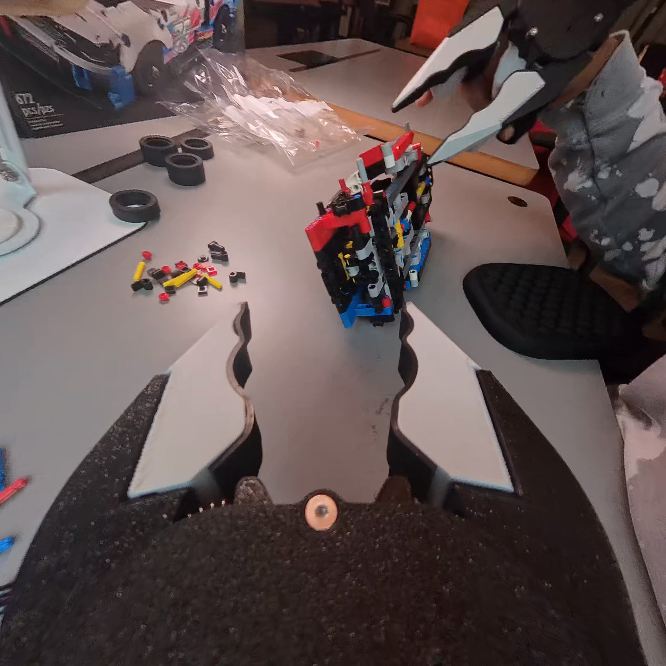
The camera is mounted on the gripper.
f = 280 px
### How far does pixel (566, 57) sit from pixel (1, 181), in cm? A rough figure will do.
54 cm

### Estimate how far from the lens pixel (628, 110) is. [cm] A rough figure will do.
27 cm

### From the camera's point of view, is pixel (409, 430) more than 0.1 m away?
Nope

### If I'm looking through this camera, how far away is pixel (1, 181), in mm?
289 mm

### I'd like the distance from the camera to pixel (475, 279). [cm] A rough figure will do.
31 cm

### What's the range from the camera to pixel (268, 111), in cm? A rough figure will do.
45 cm

